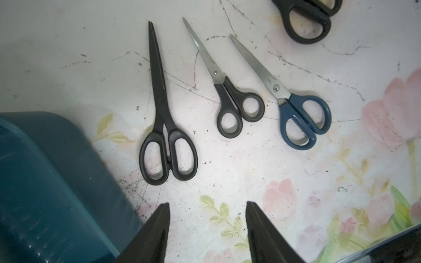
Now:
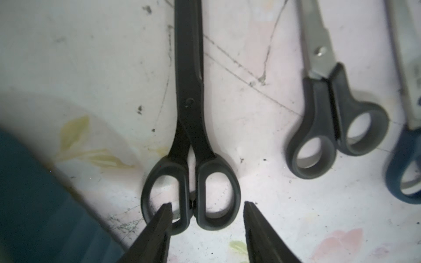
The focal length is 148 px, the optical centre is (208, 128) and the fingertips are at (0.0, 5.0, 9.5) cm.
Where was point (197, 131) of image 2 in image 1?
[166, 115]
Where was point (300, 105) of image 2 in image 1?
[217, 98]
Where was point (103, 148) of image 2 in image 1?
[119, 131]
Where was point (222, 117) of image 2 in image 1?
[179, 108]
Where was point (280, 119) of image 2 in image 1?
[209, 106]
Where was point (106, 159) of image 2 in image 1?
[120, 138]
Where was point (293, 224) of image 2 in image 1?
[239, 177]
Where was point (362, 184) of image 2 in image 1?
[272, 143]
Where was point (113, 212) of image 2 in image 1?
[123, 175]
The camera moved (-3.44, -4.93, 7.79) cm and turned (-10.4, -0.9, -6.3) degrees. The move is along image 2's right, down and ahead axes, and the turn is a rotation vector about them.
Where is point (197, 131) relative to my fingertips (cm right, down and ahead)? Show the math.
Match in image 1: (166, 115)
Lens distortion: small
With the camera's turn undone = (166, 115) rotated by (10.4, 0.9, 6.3) degrees = (170, 83)
Disparity in y = 83 - 131 = -48 px
Pixels from centre = 83 - 128 = -45 px
Depth = (focal length * move down - pixels from centre * move ahead) / disparity = (148 * (-4.93) - (-45) * 7.79) / (-48) = (-729.64 - (-350.55)) / (-48) = -379.09 / (-48) = 7.9 cm
Right of the camera = (x - centre x) * depth / focal length = (197 - 208) * 7.9 / 148 = -0.6 cm
Down from the camera = (y - centre y) * depth / focal length = (131 - 128) * 7.9 / 148 = 0.2 cm
Offset = (right, down, depth) - fingertips = (-0.6, 0.2, 7.9) - (0.0, 5.0, 9.5) = (-0.6, -4.8, -1.6) cm
Between the fingers? no
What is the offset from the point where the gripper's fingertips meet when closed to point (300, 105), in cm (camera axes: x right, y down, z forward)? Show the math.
Match in image 1: (217, 98)
Lens distortion: small
With the camera's turn undone = (217, 98) rotated by (10.4, 0.9, 6.3) degrees = (225, 70)
Disparity in x = 225 - 300 = -75 px
Pixels from centre = 225 - 208 = 17 px
Depth = (focal length * move right - pixels from centre * move ahead) / disparity = (148 * (-3.44) - 17 * 7.79) / (-75) = (-509.12 - 132.43) / (-75) = -641.55 / (-75) = 8.6 cm
Right of the camera: about 5.4 cm
Down from the camera: about -1.2 cm
Offset = (right, down, depth) - fingertips = (5.4, -1.2, 8.6) - (0.0, 5.0, 9.5) = (5.4, -6.2, -0.9) cm
Between the fingers? no
